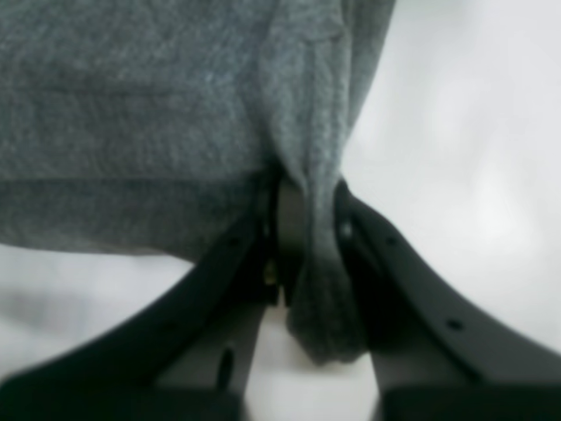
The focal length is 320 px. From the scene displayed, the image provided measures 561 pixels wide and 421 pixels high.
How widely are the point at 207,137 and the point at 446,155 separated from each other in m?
0.088

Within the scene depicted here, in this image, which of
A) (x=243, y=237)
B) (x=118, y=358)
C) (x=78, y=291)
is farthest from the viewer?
(x=78, y=291)

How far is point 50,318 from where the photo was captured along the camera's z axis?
0.503 ft

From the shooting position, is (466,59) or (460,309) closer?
(460,309)

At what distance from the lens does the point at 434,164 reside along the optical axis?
115 mm

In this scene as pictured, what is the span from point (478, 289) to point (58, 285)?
0.581ft

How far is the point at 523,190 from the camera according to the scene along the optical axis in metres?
0.110

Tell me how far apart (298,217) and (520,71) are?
9.8cm

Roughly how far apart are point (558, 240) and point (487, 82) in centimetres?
6.5

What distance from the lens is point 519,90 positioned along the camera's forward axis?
10.8 cm

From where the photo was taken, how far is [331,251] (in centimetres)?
9.2

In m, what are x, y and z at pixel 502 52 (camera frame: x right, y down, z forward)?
(0.081, -0.058, 0.108)

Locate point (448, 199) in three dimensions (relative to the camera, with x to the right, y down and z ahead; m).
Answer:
(0.064, -0.004, 0.115)

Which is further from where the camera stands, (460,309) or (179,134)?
(179,134)

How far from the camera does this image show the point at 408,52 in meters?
0.115

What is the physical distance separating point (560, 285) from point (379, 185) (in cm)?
7.8

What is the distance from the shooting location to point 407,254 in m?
0.075

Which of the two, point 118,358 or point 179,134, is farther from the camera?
point 179,134

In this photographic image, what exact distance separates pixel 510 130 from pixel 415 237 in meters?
0.052

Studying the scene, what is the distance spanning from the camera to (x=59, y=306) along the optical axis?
152 mm

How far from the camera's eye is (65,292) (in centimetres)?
15.1

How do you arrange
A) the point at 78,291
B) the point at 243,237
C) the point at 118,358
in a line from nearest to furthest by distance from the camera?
the point at 118,358
the point at 243,237
the point at 78,291

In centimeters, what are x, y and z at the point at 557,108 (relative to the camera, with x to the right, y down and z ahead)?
(10.1, -3.7, 10.6)
